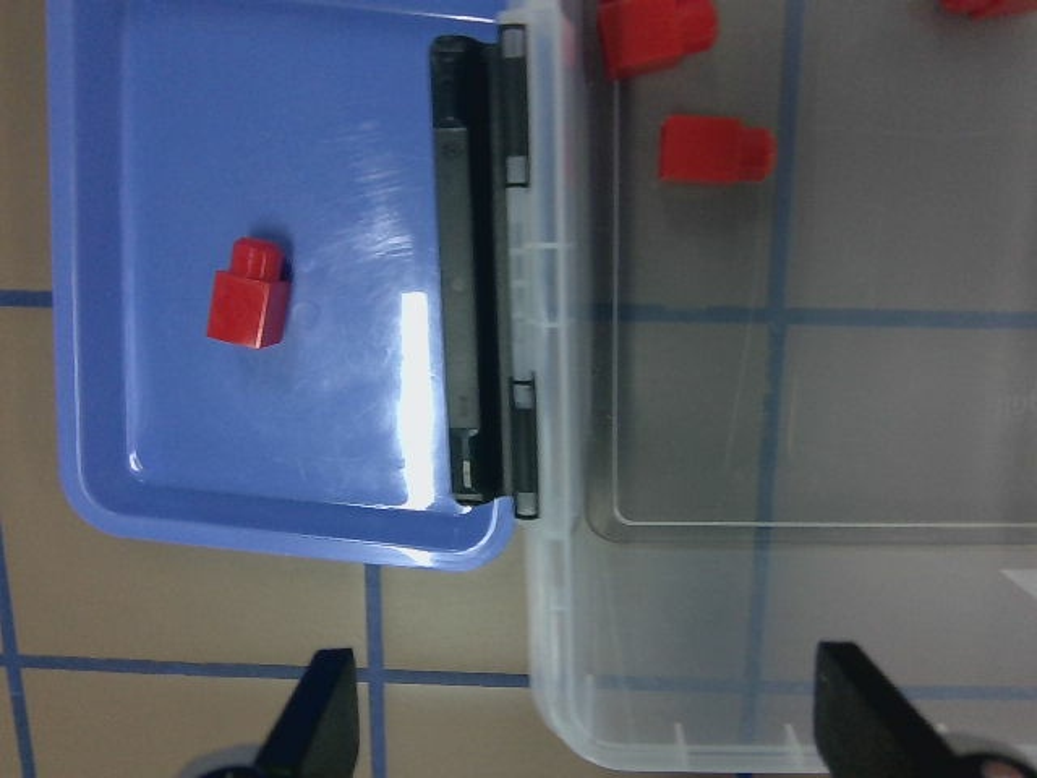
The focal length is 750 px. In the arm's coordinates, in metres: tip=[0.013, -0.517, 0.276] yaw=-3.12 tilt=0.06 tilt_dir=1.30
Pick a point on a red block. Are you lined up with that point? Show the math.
Red block: pixel (250, 292)
Spot straight below the gripper: (564, 491)
Offset right in the picture ≈ -0.166 m
Offset up in the picture ≈ 0.072 m
Picture right, in the arm's axes = (cos(yaw), sin(yaw)) = (cos(-3.12), sin(-3.12)) = (-1.000, -0.022)
Picture up, in the arm's axes = (-sin(yaw), cos(yaw)) = (0.022, -1.000)
Move = offset right × picture right + offset up × picture up = -0.166 × (-1.000, -0.022) + 0.072 × (0.022, -1.000) = (0.168, -0.068) m
Goal = tip + move = (0.013, -0.517) + (0.168, -0.068) = (0.181, -0.585) m
Length of the move = √(0.168² + (-0.068)²) = 0.181 m
Lined up (within 0.02 m)? 0.181 ≥ 0.02, so no
